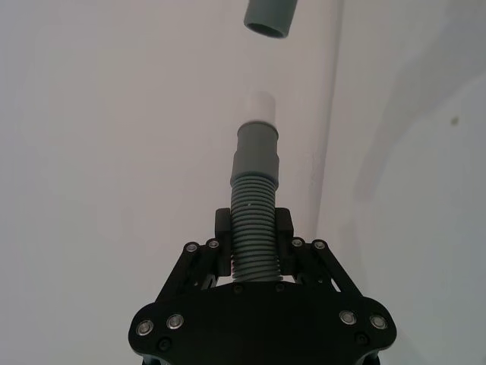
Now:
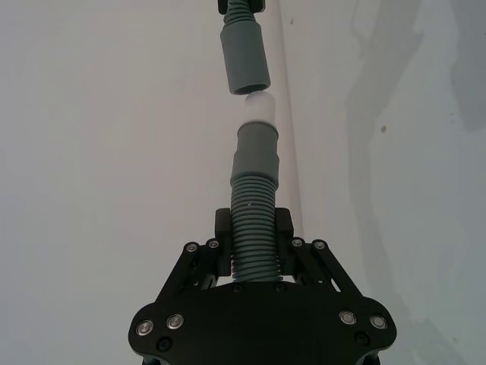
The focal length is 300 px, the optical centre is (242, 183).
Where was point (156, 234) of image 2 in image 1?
[169, 180]
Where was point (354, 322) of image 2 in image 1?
on the gripper
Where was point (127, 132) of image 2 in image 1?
[156, 64]
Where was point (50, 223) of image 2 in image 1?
[58, 144]
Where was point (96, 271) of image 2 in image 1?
[100, 204]
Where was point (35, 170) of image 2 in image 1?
[49, 84]
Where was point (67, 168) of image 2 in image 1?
[85, 89]
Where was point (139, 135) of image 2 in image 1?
[168, 70]
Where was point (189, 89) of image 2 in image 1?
[232, 30]
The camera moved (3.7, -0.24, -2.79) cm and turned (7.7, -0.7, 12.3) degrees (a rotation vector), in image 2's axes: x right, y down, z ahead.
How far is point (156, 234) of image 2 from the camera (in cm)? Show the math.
In image 1: (169, 180)
Lens distortion: small
Corrected for the turn = (169, 180) rotated by (-7.7, 0.7, -12.3) degrees = (177, 236)
Disparity in x = 177 − 156 = 21 px
Pixels from centre = 177 − 242 = -65 px
Depth = (focal length × move right − pixels from centre × move ahead) ÷ disparity = (300 × 3.7 − (-65) × (-2.79)) ÷ 21 = (1110 − 181.35) ÷ 21 = 928.65 ÷ 21 = 44.2 cm
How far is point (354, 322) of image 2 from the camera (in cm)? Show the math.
In image 1: it moves with the camera, so can't triangulate
Estimated depth ≈ 9.8 cm
